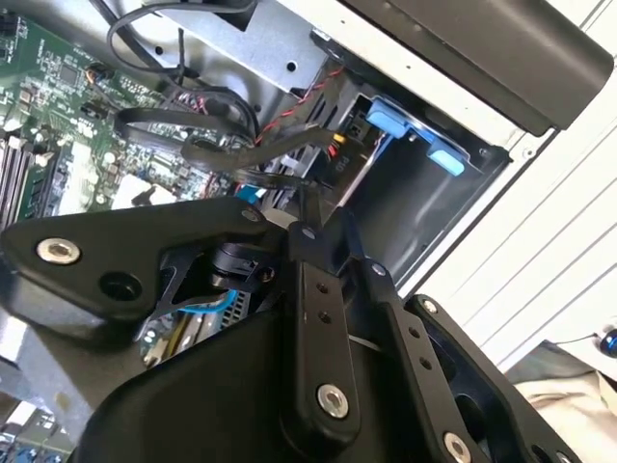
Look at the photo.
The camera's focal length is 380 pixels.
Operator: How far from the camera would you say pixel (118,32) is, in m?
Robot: 0.280m from the camera.
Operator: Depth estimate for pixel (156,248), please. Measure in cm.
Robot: Estimated at 8.2cm.
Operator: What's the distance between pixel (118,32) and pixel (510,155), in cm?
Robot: ~28.1cm
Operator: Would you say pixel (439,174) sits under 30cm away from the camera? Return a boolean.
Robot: true
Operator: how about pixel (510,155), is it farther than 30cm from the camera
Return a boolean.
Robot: false
